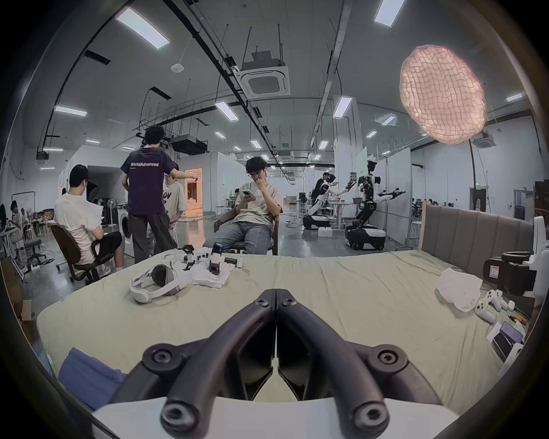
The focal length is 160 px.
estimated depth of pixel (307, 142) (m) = 7.64
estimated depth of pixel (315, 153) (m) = 7.21
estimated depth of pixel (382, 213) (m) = 3.25
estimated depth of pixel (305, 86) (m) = 4.36
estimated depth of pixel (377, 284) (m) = 0.60
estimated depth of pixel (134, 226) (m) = 1.08
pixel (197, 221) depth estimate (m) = 5.56
